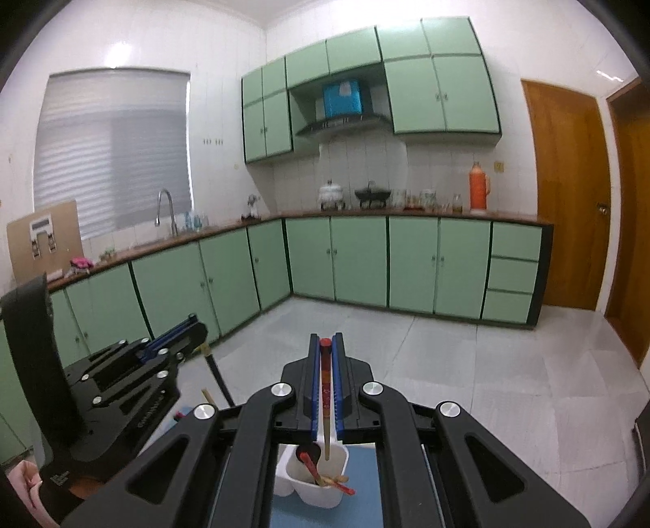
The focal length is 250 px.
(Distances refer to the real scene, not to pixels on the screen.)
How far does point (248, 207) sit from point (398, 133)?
166.4 centimetres

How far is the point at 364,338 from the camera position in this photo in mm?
1646

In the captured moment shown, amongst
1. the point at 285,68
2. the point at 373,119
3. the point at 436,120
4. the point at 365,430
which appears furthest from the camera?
the point at 285,68

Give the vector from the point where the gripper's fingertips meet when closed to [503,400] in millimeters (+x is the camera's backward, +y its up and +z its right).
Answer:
(-759, -580, 882)

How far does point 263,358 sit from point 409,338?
969 mm

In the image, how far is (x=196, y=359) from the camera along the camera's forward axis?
1469 millimetres

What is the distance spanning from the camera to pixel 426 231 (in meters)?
1.586

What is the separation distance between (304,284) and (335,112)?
5.257 feet

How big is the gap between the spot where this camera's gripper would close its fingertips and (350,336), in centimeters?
160.8

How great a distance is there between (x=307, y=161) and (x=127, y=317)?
7.337 ft

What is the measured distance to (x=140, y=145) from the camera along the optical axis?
1367 millimetres

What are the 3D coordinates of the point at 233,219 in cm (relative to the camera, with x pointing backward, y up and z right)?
(-232.3, 56.4, -91.2)

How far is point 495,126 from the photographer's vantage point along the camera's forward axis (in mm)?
1150

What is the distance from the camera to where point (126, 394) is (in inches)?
3.70

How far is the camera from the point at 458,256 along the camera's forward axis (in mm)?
1520

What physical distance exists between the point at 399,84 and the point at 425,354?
1.887 m

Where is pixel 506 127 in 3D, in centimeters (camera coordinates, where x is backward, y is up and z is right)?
(-139.1, 125.1, 152.1)

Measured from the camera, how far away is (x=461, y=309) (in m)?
1.612

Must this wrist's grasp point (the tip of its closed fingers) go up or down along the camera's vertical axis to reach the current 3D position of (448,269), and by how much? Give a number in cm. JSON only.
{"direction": "up", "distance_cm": 8.6}

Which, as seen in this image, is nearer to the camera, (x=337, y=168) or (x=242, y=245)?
(x=242, y=245)

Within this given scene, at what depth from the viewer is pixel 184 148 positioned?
5.671ft

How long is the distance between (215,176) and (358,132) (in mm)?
1398

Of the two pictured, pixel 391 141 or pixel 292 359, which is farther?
pixel 391 141

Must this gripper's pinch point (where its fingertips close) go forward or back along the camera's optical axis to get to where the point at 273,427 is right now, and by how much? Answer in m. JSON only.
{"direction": "back", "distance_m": 0.065}

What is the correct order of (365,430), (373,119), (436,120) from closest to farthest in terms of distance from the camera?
(365,430) < (436,120) < (373,119)

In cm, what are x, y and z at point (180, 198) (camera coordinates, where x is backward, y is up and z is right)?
(-179.6, 66.8, -123.7)
